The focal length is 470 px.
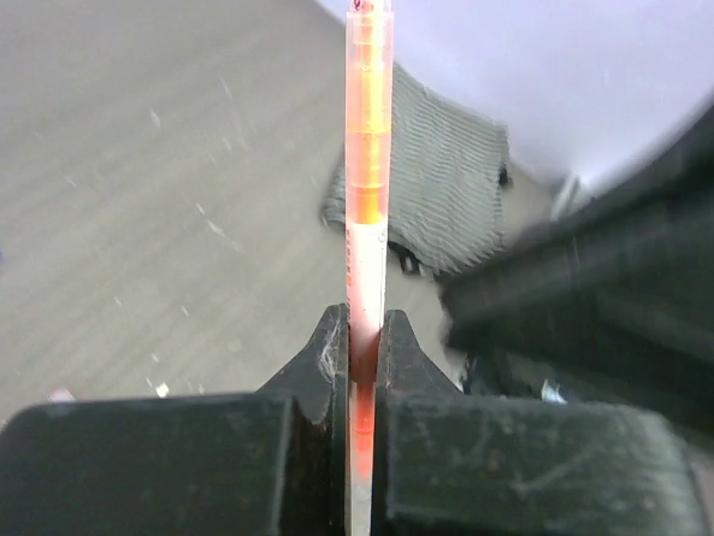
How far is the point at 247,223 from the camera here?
45.2 centimetres

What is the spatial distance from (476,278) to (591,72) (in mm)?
588

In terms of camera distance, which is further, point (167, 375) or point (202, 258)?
point (202, 258)

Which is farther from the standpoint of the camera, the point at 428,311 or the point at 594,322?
the point at 428,311

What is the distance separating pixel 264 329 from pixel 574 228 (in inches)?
12.86

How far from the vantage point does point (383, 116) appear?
101mm

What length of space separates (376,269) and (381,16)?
2.21 inches

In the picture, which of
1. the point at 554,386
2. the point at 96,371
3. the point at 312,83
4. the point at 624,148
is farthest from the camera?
the point at 624,148

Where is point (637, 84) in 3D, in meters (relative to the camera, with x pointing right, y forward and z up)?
(0.347, 0.567, 0.226)

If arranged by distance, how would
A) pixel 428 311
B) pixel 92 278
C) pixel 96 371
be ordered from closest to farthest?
pixel 96 371 → pixel 92 278 → pixel 428 311

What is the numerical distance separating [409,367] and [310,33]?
24.81 inches

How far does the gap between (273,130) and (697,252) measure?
47.8 centimetres

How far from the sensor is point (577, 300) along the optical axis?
106mm

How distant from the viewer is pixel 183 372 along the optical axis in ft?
1.209

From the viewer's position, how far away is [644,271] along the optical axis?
0.099 metres

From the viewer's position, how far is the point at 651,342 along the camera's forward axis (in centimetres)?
10.6

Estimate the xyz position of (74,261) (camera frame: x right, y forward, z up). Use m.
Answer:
(-0.225, 0.377, 0.005)

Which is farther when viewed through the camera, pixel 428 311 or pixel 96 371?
pixel 428 311

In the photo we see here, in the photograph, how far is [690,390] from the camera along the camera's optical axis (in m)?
0.110

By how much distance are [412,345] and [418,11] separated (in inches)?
26.20

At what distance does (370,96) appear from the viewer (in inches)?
3.85

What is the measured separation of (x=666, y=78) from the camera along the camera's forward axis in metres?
0.547

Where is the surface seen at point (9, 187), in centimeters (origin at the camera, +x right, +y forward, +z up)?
(-28.4, 38.6, 6.6)
